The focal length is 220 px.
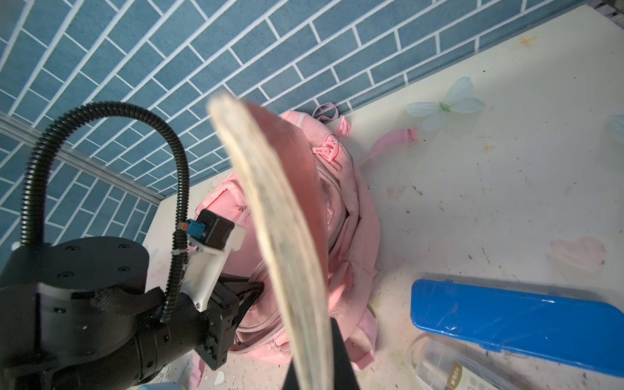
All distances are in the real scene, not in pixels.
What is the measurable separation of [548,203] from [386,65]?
34.5cm

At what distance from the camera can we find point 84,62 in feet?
1.465

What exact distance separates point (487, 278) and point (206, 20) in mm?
554

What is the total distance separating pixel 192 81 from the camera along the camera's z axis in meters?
0.473

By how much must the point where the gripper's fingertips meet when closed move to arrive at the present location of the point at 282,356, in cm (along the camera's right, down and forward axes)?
(-4.4, 13.3, 18.8)

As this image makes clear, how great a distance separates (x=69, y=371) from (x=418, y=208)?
14.27 inches

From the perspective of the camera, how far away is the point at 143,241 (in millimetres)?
775

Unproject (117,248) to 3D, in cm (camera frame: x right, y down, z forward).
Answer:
(-13.5, 2.8, 14.8)

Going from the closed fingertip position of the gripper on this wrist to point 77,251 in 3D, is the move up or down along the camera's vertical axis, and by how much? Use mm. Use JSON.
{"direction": "up", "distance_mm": 23}

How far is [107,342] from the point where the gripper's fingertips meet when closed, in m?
0.147

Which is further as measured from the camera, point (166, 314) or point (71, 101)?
point (71, 101)

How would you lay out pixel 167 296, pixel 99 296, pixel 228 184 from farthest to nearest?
1. pixel 228 184
2. pixel 167 296
3. pixel 99 296

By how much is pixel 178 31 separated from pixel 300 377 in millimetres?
537

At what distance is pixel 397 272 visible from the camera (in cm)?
29.0

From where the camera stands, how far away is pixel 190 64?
44.4 centimetres

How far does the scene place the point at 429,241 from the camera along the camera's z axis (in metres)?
0.287

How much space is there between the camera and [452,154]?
326 millimetres

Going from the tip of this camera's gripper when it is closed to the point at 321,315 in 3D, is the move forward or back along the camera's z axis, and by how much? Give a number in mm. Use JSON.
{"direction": "back", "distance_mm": 21}

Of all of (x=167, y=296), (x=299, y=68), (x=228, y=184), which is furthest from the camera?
(x=228, y=184)

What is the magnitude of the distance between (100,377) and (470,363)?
303mm

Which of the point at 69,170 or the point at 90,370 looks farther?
the point at 69,170

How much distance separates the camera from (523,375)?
19.5 centimetres

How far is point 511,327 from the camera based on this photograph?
20.3cm

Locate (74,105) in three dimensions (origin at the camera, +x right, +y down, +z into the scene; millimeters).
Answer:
(-586, -225, 530)

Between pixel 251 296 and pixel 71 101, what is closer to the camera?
pixel 251 296

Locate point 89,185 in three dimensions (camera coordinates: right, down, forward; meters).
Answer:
(-0.717, -0.057, 0.688)

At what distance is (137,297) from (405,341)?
26.1 centimetres
